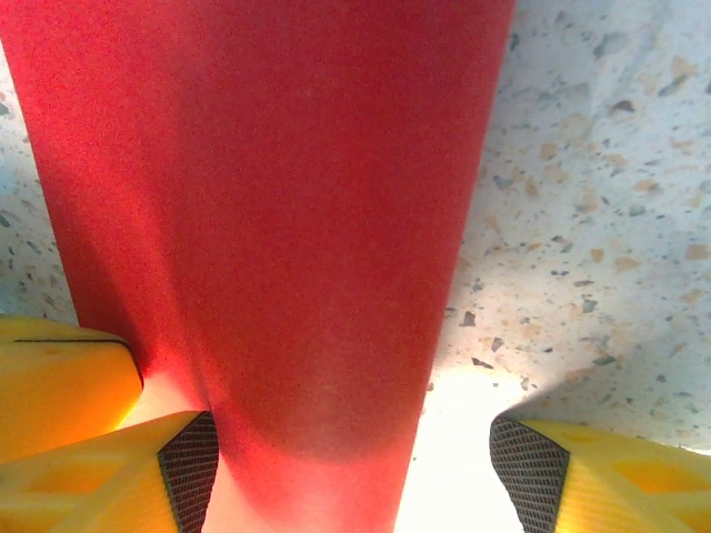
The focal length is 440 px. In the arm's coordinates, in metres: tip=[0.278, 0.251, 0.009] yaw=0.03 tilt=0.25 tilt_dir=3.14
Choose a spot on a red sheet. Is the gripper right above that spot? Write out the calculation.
Red sheet: at (258, 166)
Going straight down, the gripper lands at: (363, 432)
Error right in the picture: about -0.015 m
Error up in the picture: about 0.056 m
Picture right, in the arm's axes = (cos(yaw), sin(yaw)) = (cos(0.03), sin(0.03)) = (1.000, 0.030)
Picture up, in the arm's axes = (-sin(yaw), cos(yaw)) = (-0.030, 1.000)
Move = error right * picture right + error up * picture up = -0.015 * (1.000, 0.030) + 0.056 * (-0.030, 1.000) = (-0.017, 0.056) m
Goal = tip + move = (0.278, 0.251) + (-0.017, 0.056) = (0.261, 0.307) m
Length of the move = sqrt((-0.017)^2 + 0.056^2) = 0.059 m
Lined up (within 0.02 m)? 0.059 >= 0.02, so no
